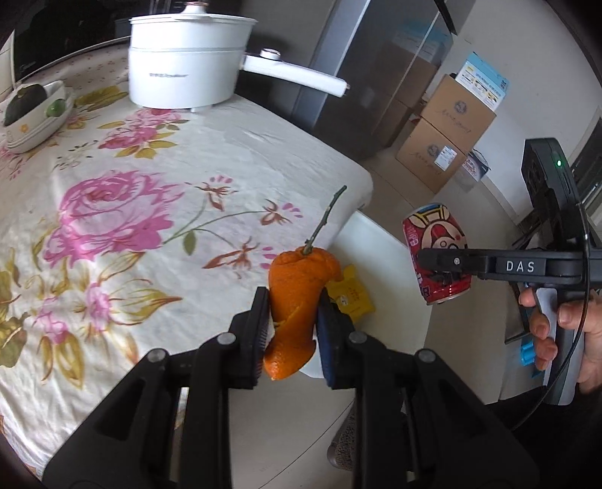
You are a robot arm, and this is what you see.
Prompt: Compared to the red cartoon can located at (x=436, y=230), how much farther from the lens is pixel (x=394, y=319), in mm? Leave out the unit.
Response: 217

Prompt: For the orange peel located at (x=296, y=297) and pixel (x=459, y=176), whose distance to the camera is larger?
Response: pixel (x=459, y=176)

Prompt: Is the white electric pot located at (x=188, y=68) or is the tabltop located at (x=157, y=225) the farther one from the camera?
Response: white electric pot

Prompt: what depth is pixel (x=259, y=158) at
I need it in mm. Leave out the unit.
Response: 296

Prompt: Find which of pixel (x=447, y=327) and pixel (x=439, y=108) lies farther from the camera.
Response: pixel (x=439, y=108)

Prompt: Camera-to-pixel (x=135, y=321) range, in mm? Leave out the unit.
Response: 140

